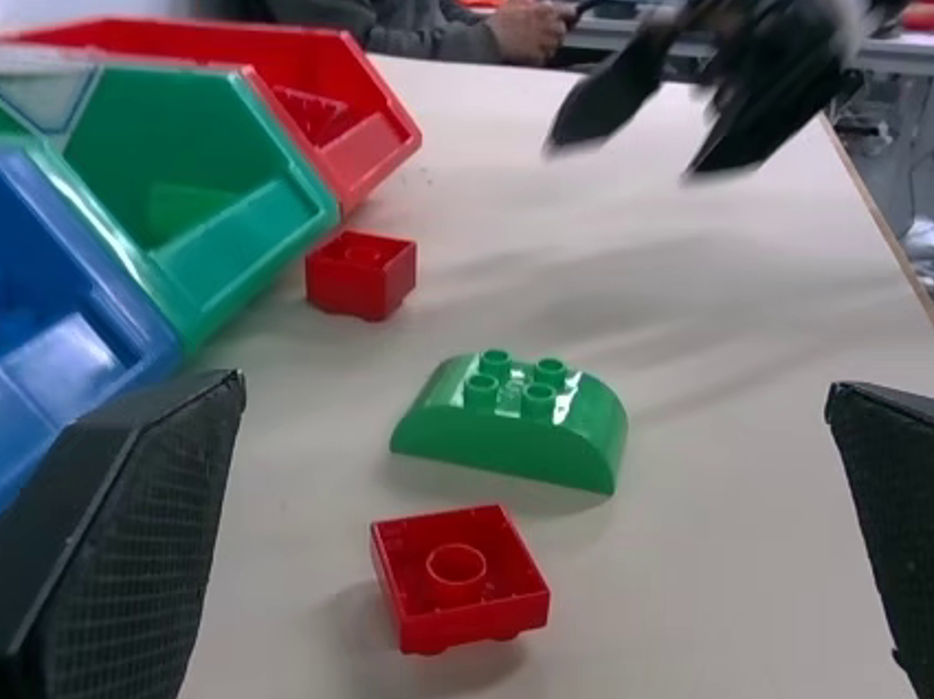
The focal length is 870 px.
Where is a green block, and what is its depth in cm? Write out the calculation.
Position in the image: (548, 423)
Edge pixels: (420, 395), (625, 435)
Span in the image = sqrt((625 - 420)^2 + (435 - 395)^2) = 209 px
Physical span: about 5.9 cm
Distance from the camera = focal length * physical span / span in the image = 870 * 5.9 / 209 = 24.6 cm
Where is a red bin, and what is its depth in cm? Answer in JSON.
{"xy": [313, 73], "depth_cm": 44.7}
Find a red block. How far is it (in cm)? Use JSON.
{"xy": [460, 577], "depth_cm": 19.5}
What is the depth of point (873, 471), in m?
0.094
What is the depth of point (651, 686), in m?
0.178
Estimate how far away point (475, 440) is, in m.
0.241
